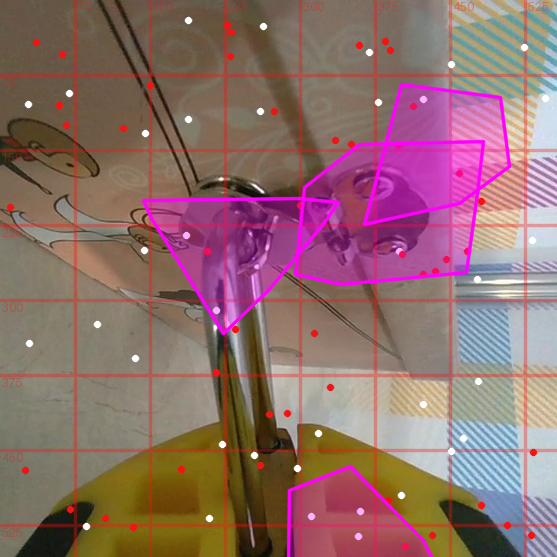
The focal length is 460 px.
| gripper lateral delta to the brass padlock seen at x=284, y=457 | 3 millimetres to the right. |
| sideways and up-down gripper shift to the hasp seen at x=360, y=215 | 14 millimetres to the right and 52 millimetres up. |
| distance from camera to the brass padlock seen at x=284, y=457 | 73 millimetres. |
